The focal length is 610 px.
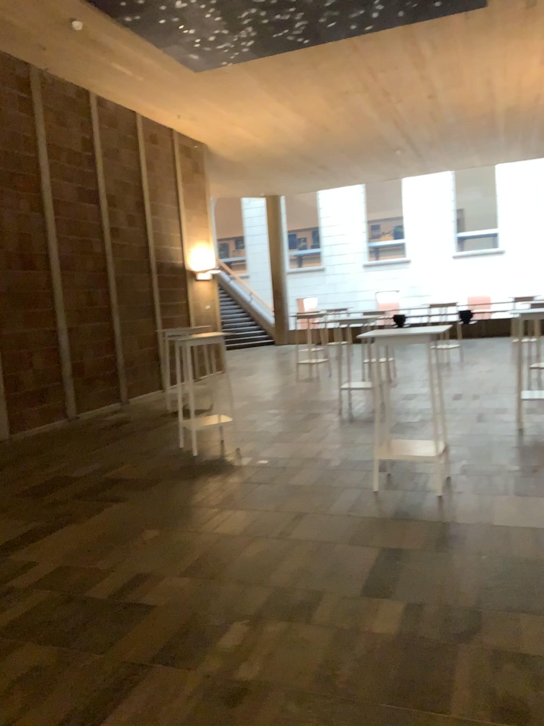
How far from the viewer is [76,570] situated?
3.50 meters

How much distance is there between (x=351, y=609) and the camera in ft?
9.24

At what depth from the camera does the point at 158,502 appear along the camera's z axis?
4566mm

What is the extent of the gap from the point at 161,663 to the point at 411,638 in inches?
41.2

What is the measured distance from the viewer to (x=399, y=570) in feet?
10.4

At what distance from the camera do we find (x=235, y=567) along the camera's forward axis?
335 centimetres

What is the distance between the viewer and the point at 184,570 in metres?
3.37

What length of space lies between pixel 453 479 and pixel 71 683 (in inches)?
121

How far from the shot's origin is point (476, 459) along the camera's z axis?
495 centimetres

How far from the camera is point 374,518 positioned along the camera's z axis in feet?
12.9

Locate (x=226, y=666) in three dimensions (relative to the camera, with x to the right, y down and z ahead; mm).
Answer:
(-189, 1241, 2465)

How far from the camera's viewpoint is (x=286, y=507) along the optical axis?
426 centimetres

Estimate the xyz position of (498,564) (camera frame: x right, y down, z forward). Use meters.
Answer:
(1.18, 1.07, 3.19)

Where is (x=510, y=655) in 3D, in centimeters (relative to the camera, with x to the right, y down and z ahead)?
(94, 116, 240)
